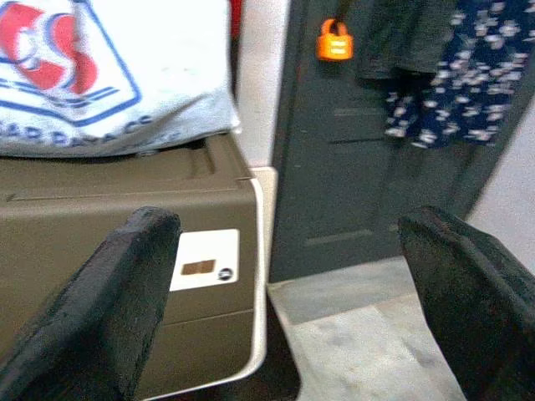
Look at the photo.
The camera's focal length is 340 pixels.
### Is the orange padlock more than 16 cm in width?
[A] Yes
[B] No
[B]

### What depth does the camera see the orange padlock at?
[A] 67.6 cm
[B] 35.6 cm
[C] 18.7 cm
[A]

